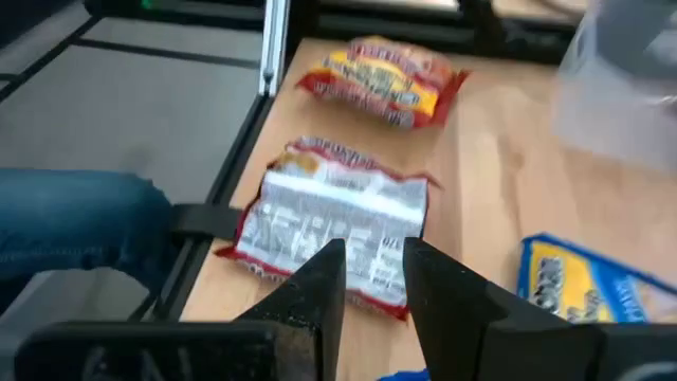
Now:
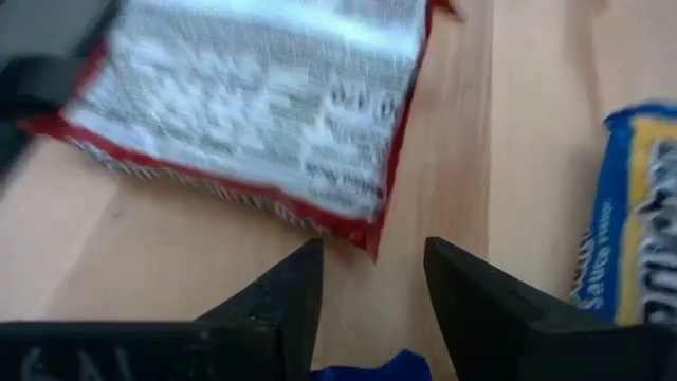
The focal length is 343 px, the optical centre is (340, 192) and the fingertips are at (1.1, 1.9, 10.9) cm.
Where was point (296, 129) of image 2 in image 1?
[367, 260]
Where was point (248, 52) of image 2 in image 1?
[339, 219]
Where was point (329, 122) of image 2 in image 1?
[383, 256]
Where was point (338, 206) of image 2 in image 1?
[389, 299]
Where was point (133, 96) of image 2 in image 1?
[277, 238]
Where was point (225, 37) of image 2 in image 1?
[328, 210]
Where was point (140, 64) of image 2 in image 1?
[280, 220]
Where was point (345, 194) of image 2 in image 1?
[392, 293]
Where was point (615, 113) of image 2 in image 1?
[525, 241]
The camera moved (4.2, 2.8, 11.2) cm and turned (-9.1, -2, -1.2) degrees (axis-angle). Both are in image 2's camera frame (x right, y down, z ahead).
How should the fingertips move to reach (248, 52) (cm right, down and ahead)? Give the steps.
Match in image 1: (339, 219)
Lens distortion: small
Corrected for the turn = (339, 219) rotated by (9.1, 2, 1.2) degrees = (351, 165)
Parallax in y = 165 - 52 = 113 px
Pixels from centre = 165 - 192 = -27 px
Depth = (focal length * move down - pixels from centre * move ahead) / parallax = (343 * 2.8 - (-27) * 11.2) / 113 = (960.4 - (-302.4)) / 113 = 1262.8 / 113 = 11.2 cm
Right of the camera = (x - centre x) * depth / focal length = (248 - 340) * 11.2 / 343 = -3.0 cm
Down from the camera = (y - centre y) * depth / focal length = (52 - 192) * 11.2 / 343 = -4.6 cm
From the fingertips = (right, down, depth) - fingertips = (-3.0, -4.6, 11.2) - (1.1, 1.9, 10.9) = (-4.1, -6.5, 0.3) cm
Between the fingers? no
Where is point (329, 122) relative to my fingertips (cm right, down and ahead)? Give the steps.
Match in image 1: (383, 256)
Lens distortion: small
Corrected for the turn = (383, 256) rotated by (9.1, 2, 1.2) degrees = (394, 202)
Parallax in y = 202 - 122 = 80 px
Pixels from centre = 202 - 192 = 10 px
Depth = (focal length * move down - pixels from centre * move ahead) / parallax = (343 * 2.8 - 10 * 11.2) / 80 = (960.4 - 112) / 80 = 848.4 / 80 = 10.6 cm
Right of the camera = (x - centre x) * depth / focal length = (329 - 340) * 10.6 / 343 = -0.3 cm
Down from the camera = (y - centre y) * depth / focal length = (122 - 192) * 10.6 / 343 = -2.2 cm
From the fingertips = (right, down, depth) - fingertips = (-0.3, -2.2, 10.6) - (1.1, 1.9, 10.9) = (-1.4, -4.1, -0.3) cm
Between the fingers? no
